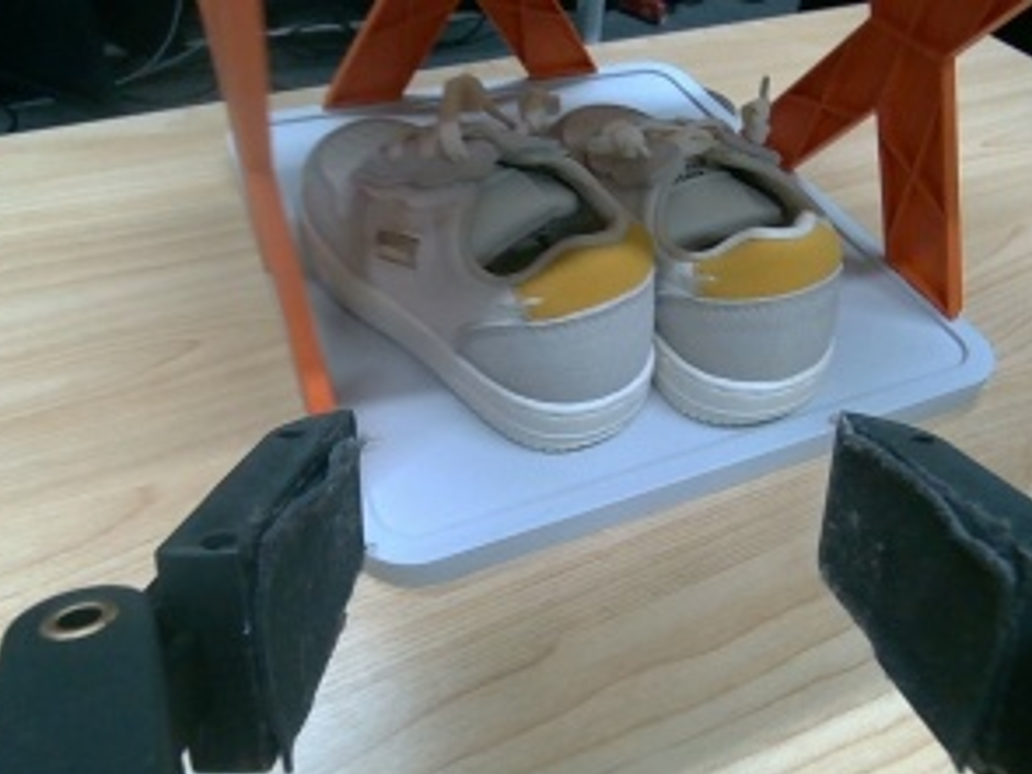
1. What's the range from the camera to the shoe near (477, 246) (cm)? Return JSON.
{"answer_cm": 21}
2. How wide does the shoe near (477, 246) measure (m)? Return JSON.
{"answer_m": 0.08}
